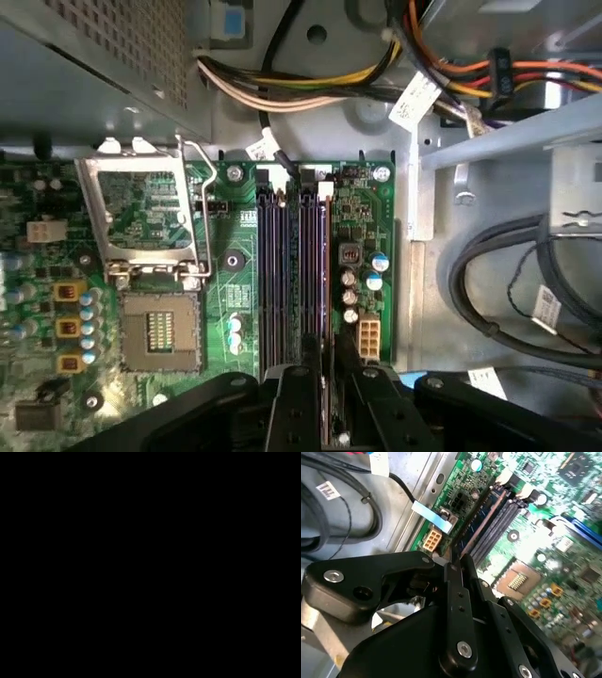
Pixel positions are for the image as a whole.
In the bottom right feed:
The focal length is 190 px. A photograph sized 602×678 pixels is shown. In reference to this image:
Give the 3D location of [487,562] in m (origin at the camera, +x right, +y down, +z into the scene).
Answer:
(0.038, -0.002, 0.193)

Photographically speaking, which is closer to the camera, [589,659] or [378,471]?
[378,471]

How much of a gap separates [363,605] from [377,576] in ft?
0.059

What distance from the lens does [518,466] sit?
151mm

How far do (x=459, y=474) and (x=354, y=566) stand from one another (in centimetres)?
11.7

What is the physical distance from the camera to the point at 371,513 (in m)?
0.179

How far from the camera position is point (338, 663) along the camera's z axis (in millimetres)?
60

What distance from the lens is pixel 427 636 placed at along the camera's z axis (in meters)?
0.070

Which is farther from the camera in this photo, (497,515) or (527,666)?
(497,515)

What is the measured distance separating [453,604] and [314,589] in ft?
0.171

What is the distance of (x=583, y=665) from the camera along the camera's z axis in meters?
0.198

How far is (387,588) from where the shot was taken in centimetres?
8.9

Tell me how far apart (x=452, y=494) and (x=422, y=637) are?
126 millimetres

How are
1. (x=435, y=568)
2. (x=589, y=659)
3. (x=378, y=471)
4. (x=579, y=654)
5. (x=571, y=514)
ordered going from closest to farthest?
(x=435, y=568) < (x=378, y=471) < (x=571, y=514) < (x=589, y=659) < (x=579, y=654)

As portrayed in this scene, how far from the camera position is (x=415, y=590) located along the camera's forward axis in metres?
0.108

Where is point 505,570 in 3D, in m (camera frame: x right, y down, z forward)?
(0.058, 0.006, 0.198)

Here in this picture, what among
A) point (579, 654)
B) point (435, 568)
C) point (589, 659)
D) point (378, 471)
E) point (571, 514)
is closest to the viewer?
point (435, 568)

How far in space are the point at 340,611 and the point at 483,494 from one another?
0.137 metres

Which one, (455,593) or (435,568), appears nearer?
(455,593)

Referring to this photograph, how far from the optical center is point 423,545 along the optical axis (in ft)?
0.551

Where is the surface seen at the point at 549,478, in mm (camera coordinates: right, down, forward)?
(83, -73, 157)

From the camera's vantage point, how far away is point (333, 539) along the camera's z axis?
17.2cm

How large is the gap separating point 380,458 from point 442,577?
0.106 meters
